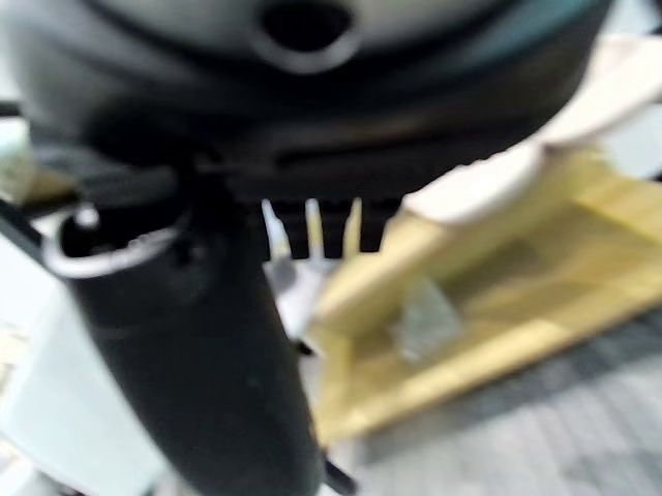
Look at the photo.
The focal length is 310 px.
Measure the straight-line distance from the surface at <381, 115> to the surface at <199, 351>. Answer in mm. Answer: 54
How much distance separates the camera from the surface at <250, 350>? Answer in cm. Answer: 6.9
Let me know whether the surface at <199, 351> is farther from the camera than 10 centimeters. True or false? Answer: false
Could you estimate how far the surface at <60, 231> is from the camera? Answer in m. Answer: 0.057
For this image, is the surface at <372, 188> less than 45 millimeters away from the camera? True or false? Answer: false
